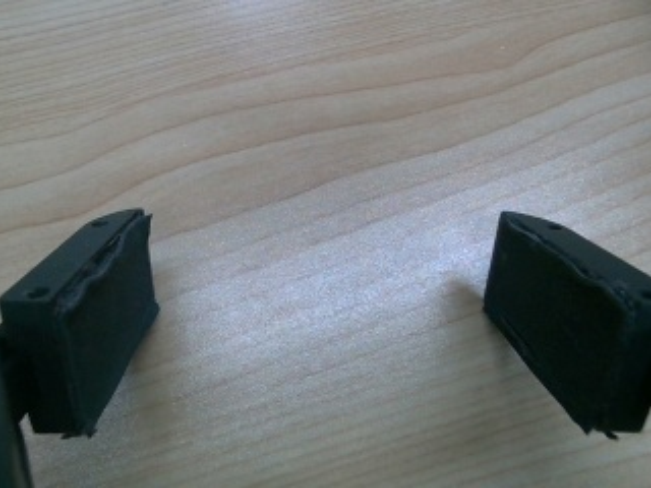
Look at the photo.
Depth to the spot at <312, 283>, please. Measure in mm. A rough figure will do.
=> 109
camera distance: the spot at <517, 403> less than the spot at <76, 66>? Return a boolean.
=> true
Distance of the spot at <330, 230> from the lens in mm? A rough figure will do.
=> 115
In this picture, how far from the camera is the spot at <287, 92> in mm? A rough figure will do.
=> 132
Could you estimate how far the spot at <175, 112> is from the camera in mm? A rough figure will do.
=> 126
